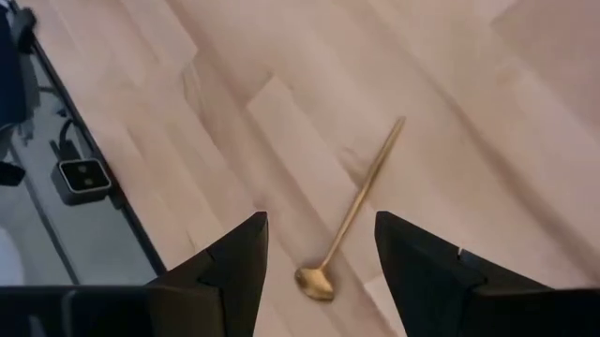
[request] My hand camera: how far up or down to the gold spoon at (313,282) from my aim? Reply in plain English.
[reply] According to the wrist camera, the gold spoon at (313,282) sits relative to the claw's center line at 13.1 cm down.
[request] What depth would a depth sensor at the camera report for the gold spoon at (313,282)? Reply in plain English.
[reply] The camera sees the gold spoon at (313,282) at a depth of 26.8 cm.
